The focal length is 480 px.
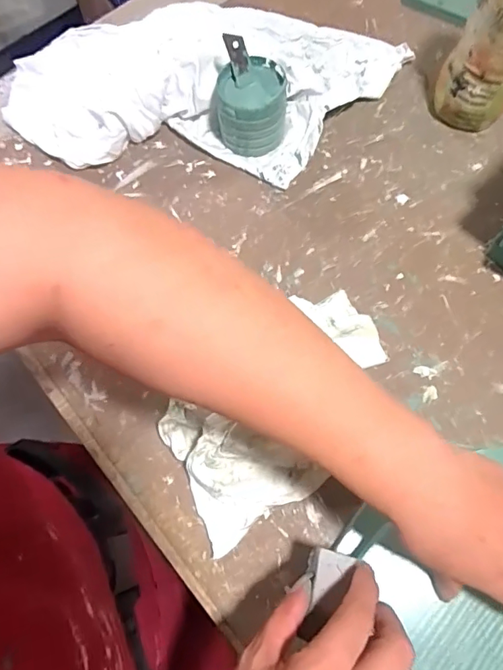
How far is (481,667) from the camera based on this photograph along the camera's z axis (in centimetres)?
31.1

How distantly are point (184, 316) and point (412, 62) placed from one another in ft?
1.564

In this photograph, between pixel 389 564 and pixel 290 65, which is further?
pixel 290 65

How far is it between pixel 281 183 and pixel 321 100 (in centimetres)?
9.3

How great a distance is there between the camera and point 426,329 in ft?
1.395

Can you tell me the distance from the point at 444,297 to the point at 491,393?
9.3cm

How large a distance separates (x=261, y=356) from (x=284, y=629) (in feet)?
0.577

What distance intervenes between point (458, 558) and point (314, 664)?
3.60 inches

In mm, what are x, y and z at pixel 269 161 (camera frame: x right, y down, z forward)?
(19, -178, 487)

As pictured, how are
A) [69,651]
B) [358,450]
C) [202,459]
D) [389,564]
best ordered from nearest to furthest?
[69,651]
[358,450]
[389,564]
[202,459]

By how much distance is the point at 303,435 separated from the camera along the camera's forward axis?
0.734 feet

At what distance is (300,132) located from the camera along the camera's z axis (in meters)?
0.484

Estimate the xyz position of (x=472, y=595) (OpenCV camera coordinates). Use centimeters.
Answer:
(15.1, 17.8, 32.5)

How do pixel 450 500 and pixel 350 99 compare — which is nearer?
pixel 450 500

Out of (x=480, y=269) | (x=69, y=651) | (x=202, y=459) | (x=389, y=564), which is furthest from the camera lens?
(x=480, y=269)

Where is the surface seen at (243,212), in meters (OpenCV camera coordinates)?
(-0.007, -0.121, 0.470)

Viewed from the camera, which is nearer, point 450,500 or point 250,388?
point 250,388

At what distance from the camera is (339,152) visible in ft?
1.611

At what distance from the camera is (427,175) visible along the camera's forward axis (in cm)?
47.4

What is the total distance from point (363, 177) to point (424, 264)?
112 millimetres

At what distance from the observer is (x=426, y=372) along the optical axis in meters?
0.414

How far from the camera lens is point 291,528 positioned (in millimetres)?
375

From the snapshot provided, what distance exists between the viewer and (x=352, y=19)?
569 millimetres
